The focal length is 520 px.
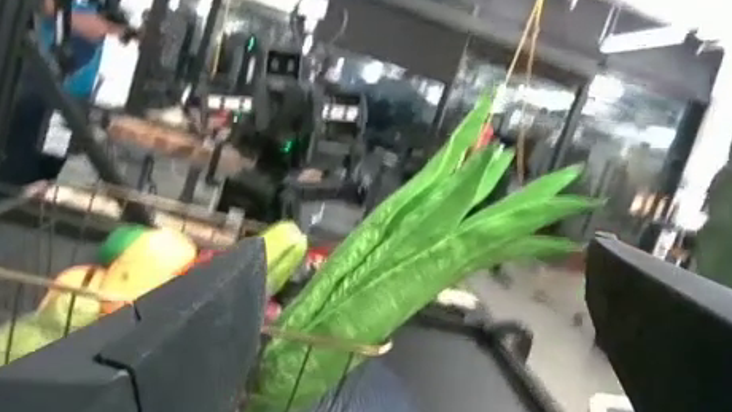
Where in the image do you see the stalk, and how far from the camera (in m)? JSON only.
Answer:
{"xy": [420, 248], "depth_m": 0.312}

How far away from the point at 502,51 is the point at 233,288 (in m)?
4.502

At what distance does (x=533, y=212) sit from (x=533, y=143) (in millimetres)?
4526

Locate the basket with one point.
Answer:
(43,213)

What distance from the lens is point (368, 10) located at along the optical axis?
410.4cm

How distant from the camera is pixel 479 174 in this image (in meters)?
0.291

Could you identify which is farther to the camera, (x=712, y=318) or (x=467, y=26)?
(x=467, y=26)

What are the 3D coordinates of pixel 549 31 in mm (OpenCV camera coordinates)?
(1561, -1486, 4236)

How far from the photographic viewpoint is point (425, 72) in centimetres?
423.8

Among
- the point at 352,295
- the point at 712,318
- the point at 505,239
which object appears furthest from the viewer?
the point at 352,295

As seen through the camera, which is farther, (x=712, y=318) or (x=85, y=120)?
(x=85, y=120)

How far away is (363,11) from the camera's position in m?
4.107

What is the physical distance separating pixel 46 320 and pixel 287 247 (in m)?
0.196

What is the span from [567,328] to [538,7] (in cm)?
255.9

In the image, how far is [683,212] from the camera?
3985 millimetres

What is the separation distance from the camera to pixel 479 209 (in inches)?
11.91

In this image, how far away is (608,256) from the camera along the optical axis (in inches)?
3.75

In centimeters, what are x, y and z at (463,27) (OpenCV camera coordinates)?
(81.1, -147.5, 416.0)

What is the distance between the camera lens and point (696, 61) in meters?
4.302
